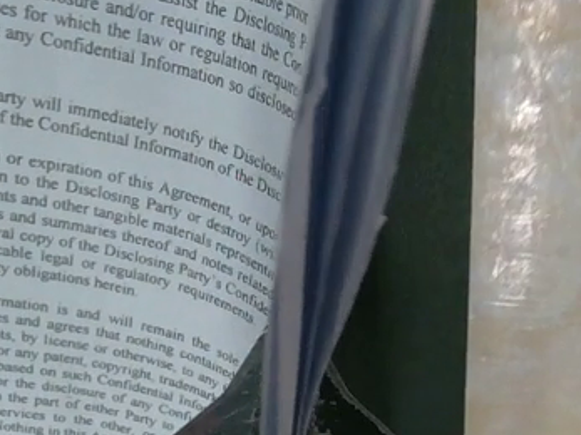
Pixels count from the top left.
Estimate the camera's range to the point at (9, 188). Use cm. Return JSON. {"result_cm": 15.9}
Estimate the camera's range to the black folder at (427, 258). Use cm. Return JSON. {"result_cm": 15.7}
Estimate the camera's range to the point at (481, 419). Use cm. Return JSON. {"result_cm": 17.1}
